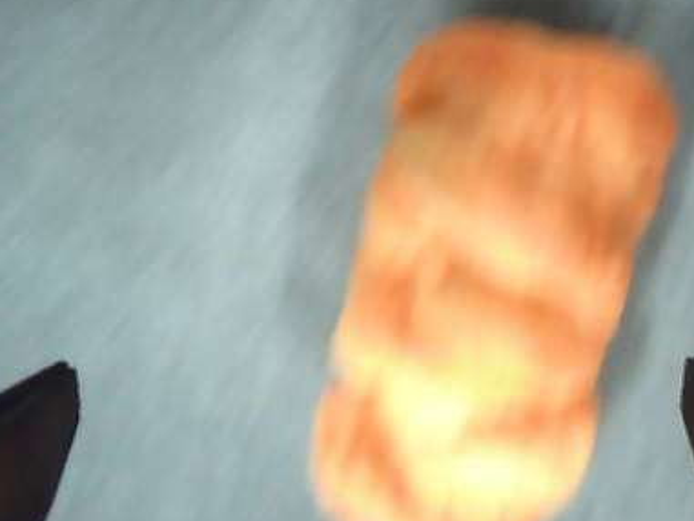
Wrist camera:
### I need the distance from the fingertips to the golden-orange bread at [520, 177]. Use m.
roughly 0.053 meters

